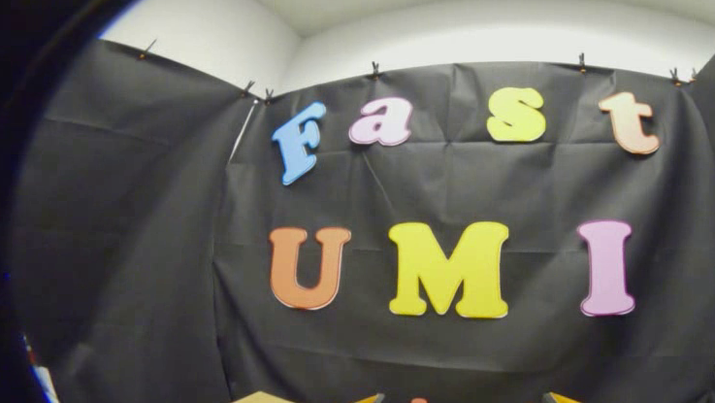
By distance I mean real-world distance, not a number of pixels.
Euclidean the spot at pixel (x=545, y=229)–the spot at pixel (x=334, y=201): 682 millimetres
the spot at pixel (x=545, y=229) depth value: 742 millimetres
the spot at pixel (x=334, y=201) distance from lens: 1075 millimetres
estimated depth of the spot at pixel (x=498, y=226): 808 millimetres
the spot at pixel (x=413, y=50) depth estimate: 1281 millimetres
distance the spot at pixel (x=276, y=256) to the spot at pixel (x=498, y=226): 753 millimetres
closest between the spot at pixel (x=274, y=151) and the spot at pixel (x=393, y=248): the spot at pixel (x=393, y=248)
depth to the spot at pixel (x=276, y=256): 1085 millimetres
